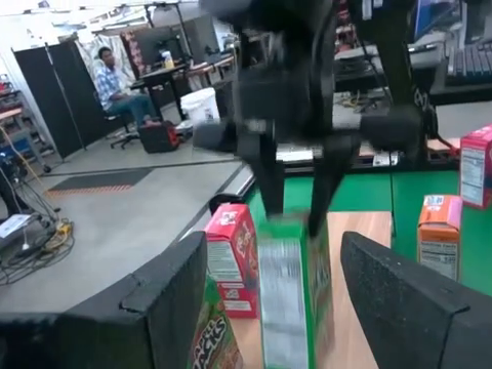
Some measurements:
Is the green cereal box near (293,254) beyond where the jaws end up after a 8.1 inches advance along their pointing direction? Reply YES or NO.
NO
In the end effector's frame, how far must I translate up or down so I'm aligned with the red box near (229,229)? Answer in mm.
down 113 millimeters
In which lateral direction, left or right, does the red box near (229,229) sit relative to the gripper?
left
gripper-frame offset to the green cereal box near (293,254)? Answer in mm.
right 26 millimeters, down 76 millimeters and forward 120 millimeters
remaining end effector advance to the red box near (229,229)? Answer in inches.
9.2 inches
